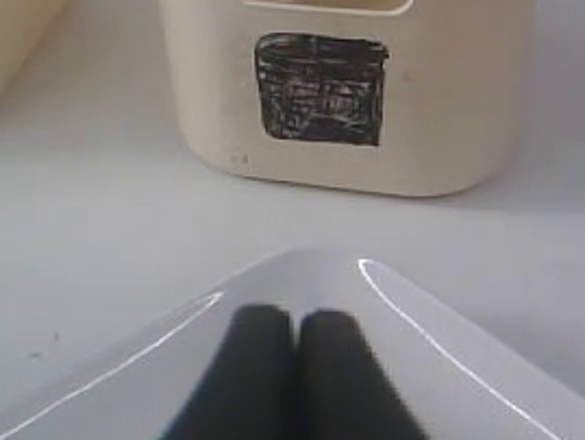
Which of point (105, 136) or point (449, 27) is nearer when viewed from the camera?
point (449, 27)

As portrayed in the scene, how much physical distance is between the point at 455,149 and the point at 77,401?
0.191 m

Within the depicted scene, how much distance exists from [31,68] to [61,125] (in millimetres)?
70

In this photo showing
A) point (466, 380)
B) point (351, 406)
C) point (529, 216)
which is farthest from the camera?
point (529, 216)

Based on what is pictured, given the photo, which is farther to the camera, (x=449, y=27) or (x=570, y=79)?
(x=570, y=79)

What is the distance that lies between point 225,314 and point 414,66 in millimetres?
125

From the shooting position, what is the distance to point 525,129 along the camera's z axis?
529mm

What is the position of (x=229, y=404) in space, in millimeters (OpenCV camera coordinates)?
(-5, 15, 94)

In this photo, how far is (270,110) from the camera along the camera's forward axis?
46.2cm

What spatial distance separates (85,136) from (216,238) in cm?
11.3

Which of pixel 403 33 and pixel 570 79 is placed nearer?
pixel 403 33

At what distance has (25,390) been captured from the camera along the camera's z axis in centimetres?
39.7

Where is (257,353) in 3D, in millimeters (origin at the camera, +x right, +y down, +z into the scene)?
(-3, 13, 104)

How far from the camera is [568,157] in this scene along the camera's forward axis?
0.508 metres

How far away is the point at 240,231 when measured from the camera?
470mm

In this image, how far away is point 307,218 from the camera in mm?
476

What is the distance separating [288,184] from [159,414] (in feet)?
0.493

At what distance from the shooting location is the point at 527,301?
42.7 centimetres

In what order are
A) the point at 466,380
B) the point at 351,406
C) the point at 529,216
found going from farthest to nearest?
the point at 529,216
the point at 466,380
the point at 351,406

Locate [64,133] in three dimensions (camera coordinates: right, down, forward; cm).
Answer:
(-11.6, -4.3, 54.1)

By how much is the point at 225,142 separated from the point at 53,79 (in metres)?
0.151

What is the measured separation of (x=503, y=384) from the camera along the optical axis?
373mm

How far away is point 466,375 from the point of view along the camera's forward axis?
1.251 ft
